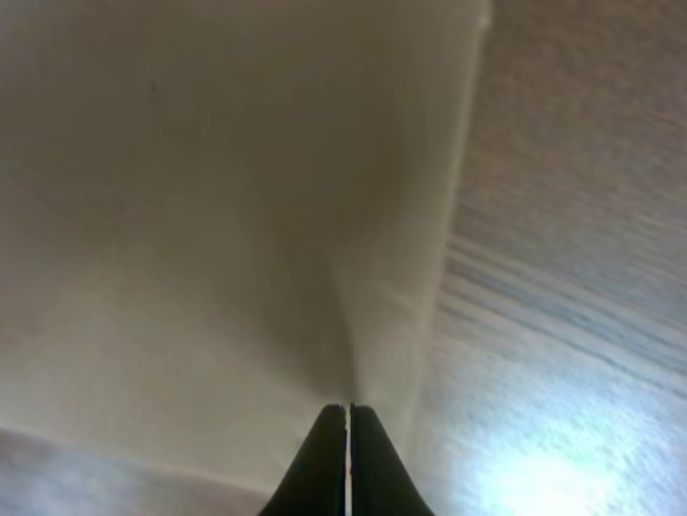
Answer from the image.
larger camera distance the spot at pixel (445, 357) or the spot at pixel (670, 214): The spot at pixel (445, 357)
the spot at pixel (195, 493) camera depth: 28.7 cm
distance camera to the spot at pixel (478, 442): 23.9 cm
the spot at pixel (98, 63) depth from viewpoint: 21.9 cm
the spot at pixel (594, 257) z-depth: 20.3 cm
depth reading for the spot at pixel (671, 443): 21.8 cm
